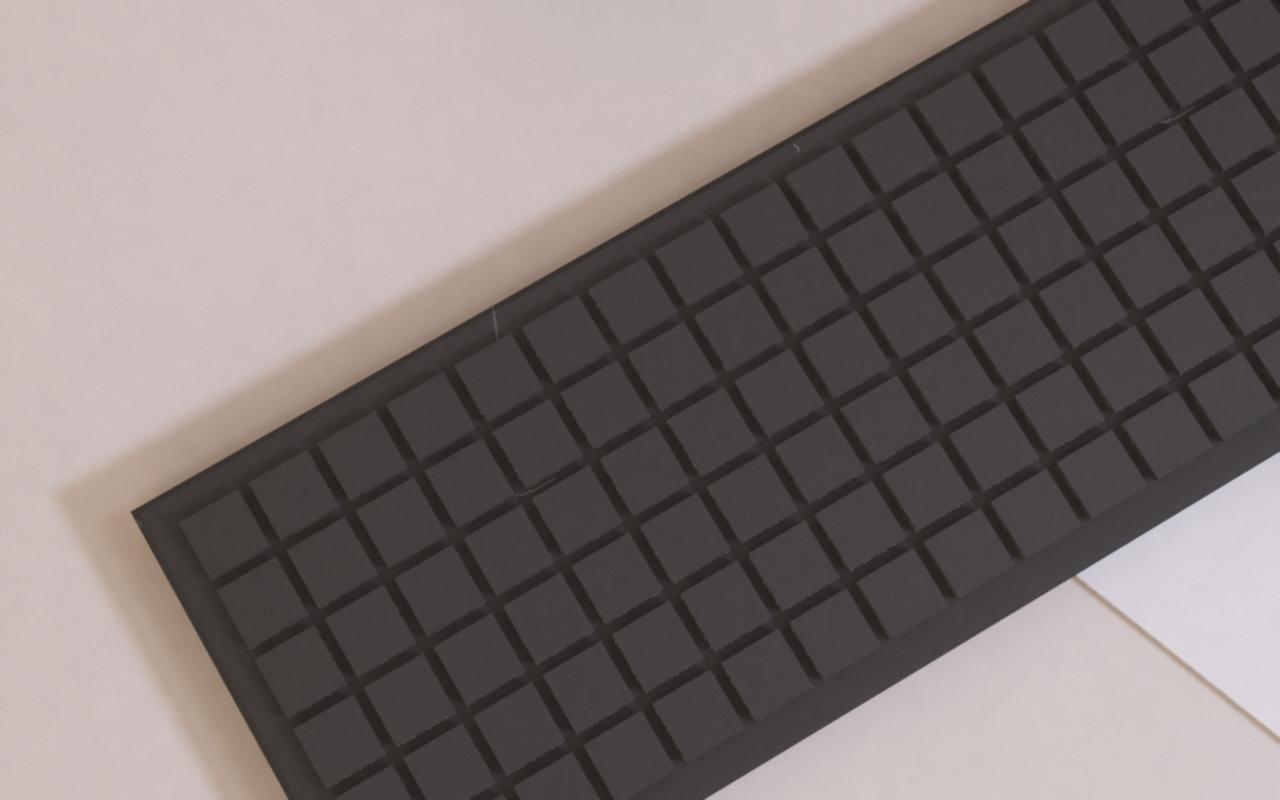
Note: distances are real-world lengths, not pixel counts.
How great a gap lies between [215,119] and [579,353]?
0.117 metres

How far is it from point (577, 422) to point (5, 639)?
15.1 centimetres

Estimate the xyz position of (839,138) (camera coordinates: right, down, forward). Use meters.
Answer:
(0.050, -0.066, 0.521)

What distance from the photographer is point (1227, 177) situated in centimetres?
52.0

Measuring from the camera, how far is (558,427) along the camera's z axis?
0.503 meters

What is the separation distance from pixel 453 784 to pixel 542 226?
5.66 inches

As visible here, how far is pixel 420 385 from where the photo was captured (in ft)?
1.657

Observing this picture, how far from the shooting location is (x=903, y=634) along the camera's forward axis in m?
0.497

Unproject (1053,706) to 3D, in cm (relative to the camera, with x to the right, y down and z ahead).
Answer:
(10.2, 7.5, 51.0)

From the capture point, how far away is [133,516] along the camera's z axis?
1.651 ft

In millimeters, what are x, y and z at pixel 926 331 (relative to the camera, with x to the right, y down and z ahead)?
(70, -17, 509)

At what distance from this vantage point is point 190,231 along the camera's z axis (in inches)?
20.94

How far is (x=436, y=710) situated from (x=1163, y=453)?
7.32 inches

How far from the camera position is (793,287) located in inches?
20.10

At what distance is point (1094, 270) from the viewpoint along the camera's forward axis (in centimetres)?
51.2

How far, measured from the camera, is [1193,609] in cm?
51.3

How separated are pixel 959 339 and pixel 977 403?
16 mm

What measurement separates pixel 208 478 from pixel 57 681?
0.208 ft
